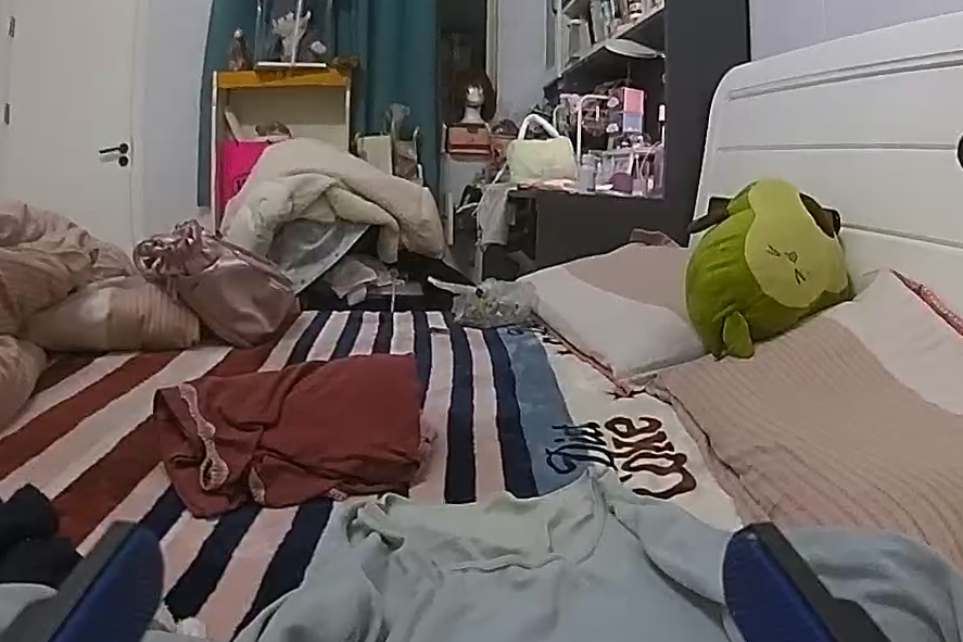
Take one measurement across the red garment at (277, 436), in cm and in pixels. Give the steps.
Physical size ≈ 28.1 cm
Opposite edges: (161, 454), (422, 416)
Size in the image = √((422 − 161)² + (454 − 416)²) = 264 px
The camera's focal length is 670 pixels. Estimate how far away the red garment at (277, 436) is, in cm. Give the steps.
Distance from the camera = focal length × physical size / size in the image = 670 × 28.1 / 264 = 71.3 cm
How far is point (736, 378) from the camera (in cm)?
77.0
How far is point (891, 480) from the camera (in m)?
0.43
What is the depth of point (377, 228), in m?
2.05
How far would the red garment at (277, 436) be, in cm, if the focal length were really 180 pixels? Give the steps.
Distance from the camera = focal length × physical size / size in the image = 180 × 28.1 / 264 = 19.2 cm
